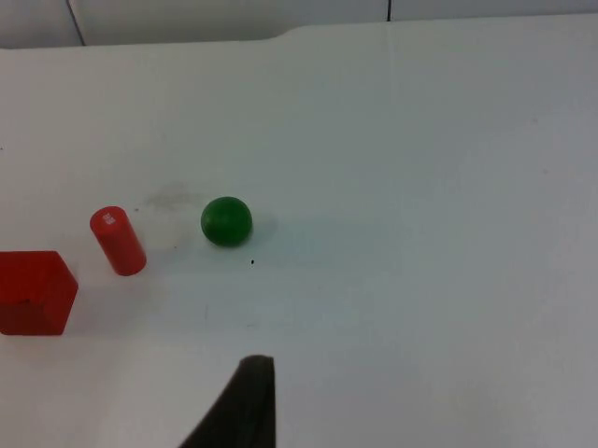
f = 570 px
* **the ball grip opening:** 0.045 m
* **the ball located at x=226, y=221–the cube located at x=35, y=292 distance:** 0.155 m
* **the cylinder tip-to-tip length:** 0.065 m
